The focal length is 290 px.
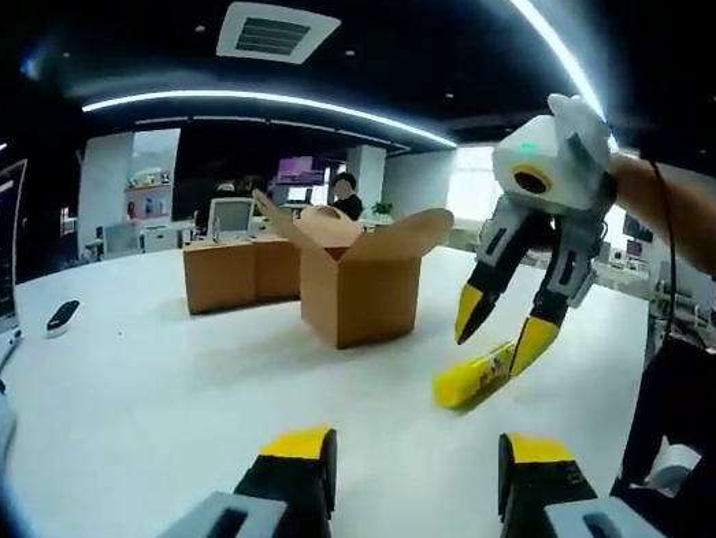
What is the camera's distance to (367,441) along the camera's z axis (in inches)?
5.80

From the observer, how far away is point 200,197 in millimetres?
4534

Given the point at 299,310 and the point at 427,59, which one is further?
the point at 427,59

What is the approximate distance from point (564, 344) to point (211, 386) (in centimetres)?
37.2

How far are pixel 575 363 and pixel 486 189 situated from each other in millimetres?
5395

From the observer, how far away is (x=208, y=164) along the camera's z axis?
453.5 cm

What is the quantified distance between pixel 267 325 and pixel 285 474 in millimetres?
259

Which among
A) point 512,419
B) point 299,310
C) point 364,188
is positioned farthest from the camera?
point 364,188

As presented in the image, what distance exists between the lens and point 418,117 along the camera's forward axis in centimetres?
431.1

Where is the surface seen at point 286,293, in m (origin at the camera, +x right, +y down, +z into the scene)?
(-0.103, 0.033, 0.407)

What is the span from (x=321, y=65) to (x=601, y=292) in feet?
10.976

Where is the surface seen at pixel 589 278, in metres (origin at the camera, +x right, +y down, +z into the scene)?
(0.158, 0.002, 0.153)

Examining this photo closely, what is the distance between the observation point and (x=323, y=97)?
363.3 cm

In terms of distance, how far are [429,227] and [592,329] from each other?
12.60 inches

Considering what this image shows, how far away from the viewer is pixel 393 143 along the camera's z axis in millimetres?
5900

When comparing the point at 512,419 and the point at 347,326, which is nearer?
the point at 512,419

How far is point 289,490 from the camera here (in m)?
0.060

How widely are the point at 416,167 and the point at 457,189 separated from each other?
120.5 centimetres

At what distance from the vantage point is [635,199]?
0.168m

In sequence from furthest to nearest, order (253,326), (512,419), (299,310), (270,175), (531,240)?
1. (270,175)
2. (299,310)
3. (253,326)
4. (531,240)
5. (512,419)

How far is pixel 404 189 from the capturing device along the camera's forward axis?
6.365 meters

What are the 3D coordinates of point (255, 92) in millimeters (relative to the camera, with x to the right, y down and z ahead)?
(-1475, -2374, 3196)

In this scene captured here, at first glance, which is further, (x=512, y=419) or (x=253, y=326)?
(x=253, y=326)
